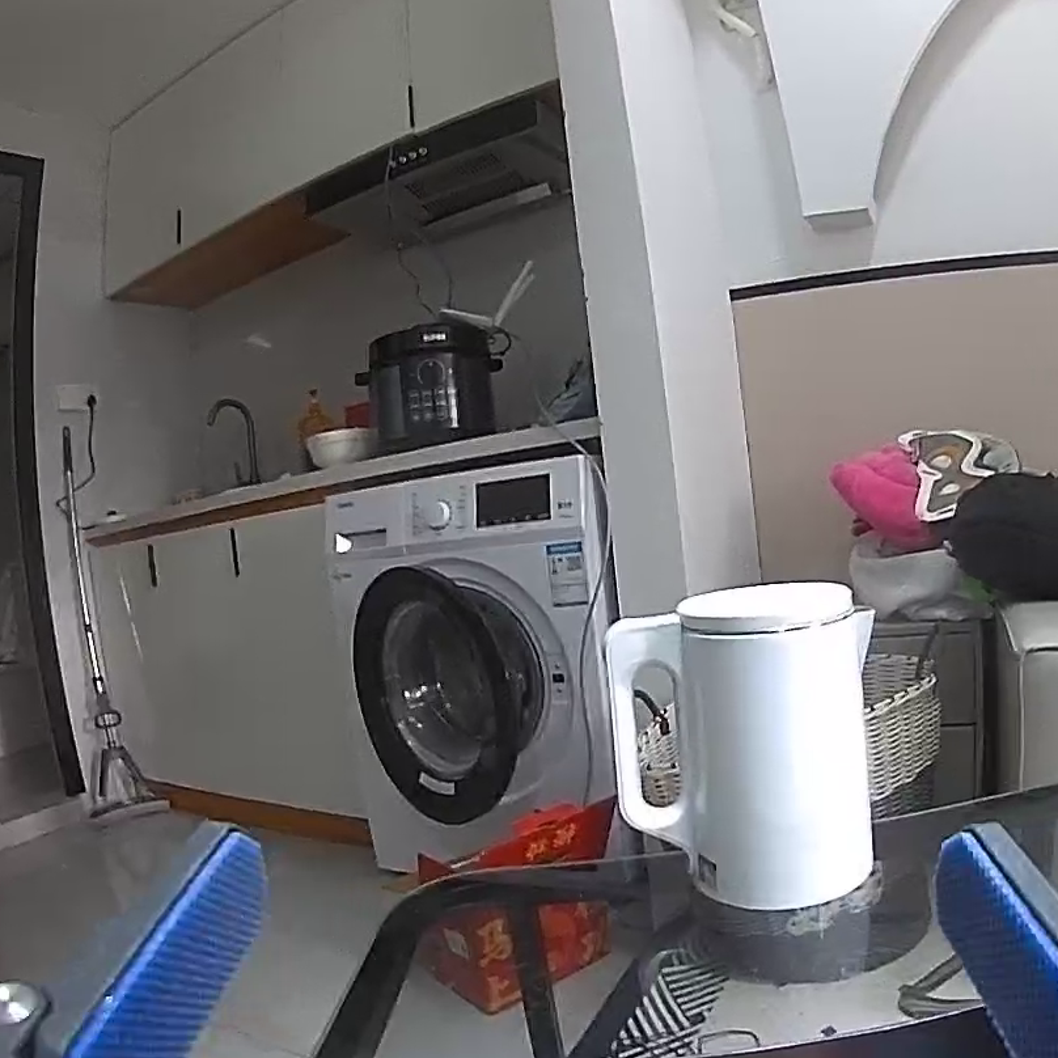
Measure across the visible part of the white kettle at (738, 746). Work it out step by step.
Physical size: about 18.7 cm
Edges: (613, 746), (866, 746)
Size in pixels = 866 - 613 = 253 px
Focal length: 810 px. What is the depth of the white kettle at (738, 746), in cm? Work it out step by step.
Depth = focal length * physical size / size in pixels = 810 * 18.7 / 253 = 59.9 cm
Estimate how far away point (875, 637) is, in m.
1.37
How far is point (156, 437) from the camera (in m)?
2.42
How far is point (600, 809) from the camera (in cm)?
118.1
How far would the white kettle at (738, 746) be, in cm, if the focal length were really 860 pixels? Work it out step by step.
Depth = focal length * physical size / size in pixels = 860 * 18.7 / 253 = 63.6 cm
